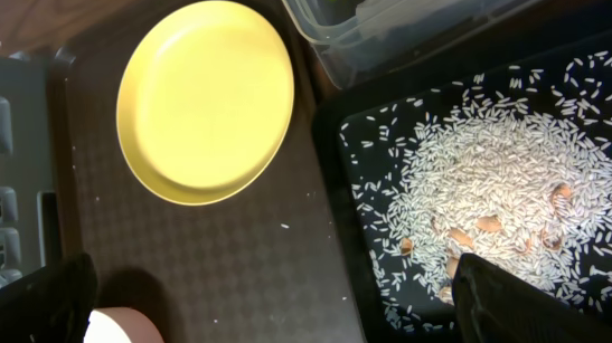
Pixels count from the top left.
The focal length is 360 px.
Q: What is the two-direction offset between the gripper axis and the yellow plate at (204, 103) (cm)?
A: 6.2 to the left, 2.8 down
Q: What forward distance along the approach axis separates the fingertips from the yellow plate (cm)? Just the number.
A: 25.3
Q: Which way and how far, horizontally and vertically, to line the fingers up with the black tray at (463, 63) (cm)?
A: 13.6 to the right, 2.2 up
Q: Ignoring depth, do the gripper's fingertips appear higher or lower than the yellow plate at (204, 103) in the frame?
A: lower
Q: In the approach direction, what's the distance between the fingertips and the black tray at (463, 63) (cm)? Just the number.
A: 18.7
